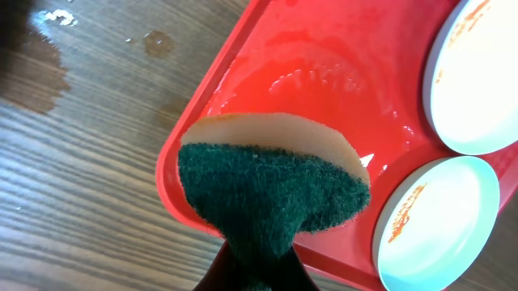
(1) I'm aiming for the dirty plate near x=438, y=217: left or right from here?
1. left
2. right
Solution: 2
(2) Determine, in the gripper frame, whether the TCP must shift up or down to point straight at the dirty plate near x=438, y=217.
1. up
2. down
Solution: 2
